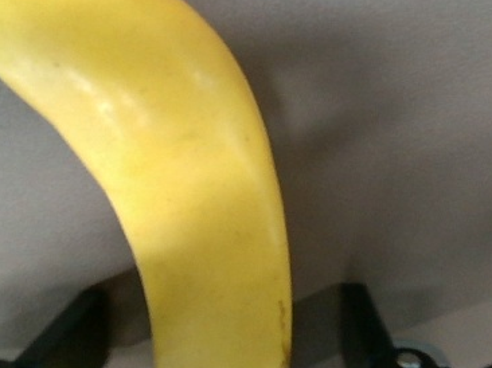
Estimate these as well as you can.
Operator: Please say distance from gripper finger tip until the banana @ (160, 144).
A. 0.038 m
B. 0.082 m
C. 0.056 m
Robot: B
